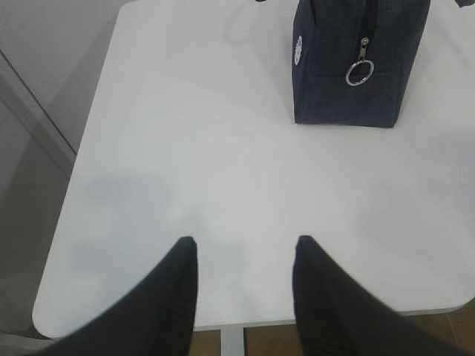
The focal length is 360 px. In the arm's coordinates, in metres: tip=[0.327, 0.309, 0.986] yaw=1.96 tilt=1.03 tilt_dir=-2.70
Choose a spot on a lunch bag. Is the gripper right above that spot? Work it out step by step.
Lunch bag: at (349, 67)
Going straight down, the gripper lands: below the image
Error right in the image: about 0.101 m
Error up in the image: about 0.273 m
Image right, in the arm's axes = (cos(yaw), sin(yaw)) = (cos(1.96), sin(1.96)) = (-0.379, 0.925)
Image up, in the arm's axes = (-sin(yaw), cos(yaw)) = (-0.925, -0.379)
Move = error right * image right + error up * image up = 0.101 * (-0.379, 0.925) + 0.273 * (-0.925, -0.379) = (-0.291, -0.010) m
New position = tip + move = (0.327, 0.309) + (-0.291, -0.010) = (0.036, 0.299) m
Length of the move = sqrt((-0.291)^2 + (-0.010)^2) = 0.291 m
Lined up (within 0.02 m)? 0.291 >= 0.02, so no
